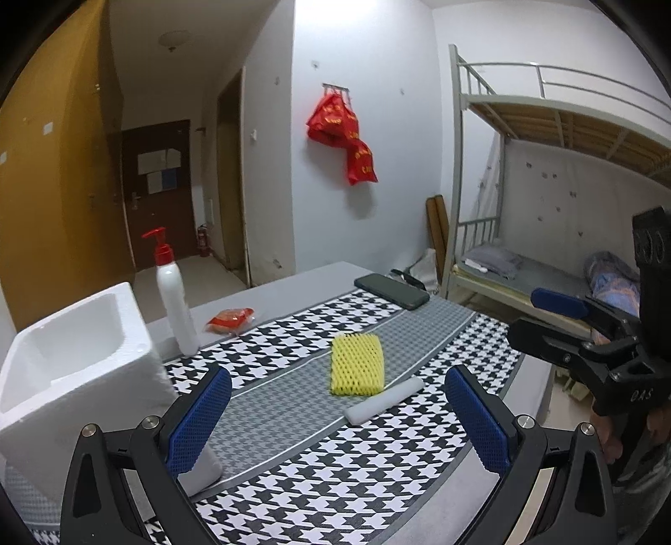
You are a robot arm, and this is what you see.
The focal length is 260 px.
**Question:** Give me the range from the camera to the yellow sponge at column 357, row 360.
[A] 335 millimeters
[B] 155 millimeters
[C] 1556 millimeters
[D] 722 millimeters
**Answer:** A

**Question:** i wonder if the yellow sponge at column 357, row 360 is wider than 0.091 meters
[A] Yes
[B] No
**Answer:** B

